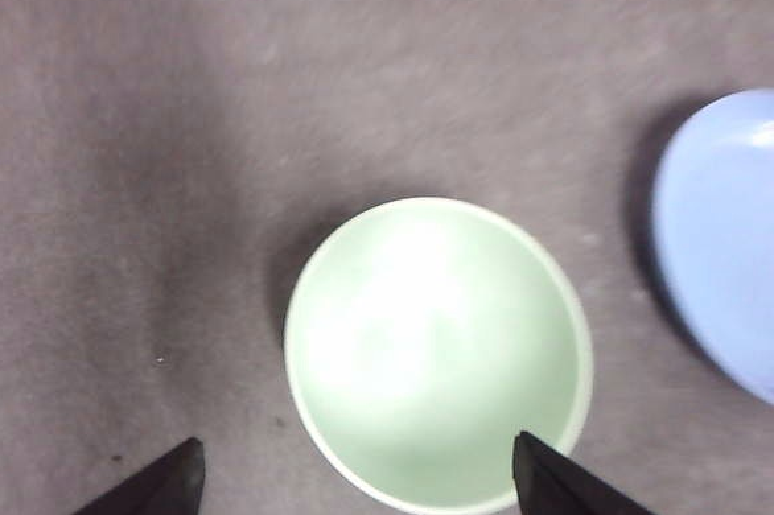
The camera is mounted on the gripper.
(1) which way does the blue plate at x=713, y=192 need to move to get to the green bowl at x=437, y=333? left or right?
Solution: left
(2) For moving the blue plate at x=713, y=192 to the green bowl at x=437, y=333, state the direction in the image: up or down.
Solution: down
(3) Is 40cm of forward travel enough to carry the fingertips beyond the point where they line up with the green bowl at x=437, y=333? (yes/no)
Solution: Yes
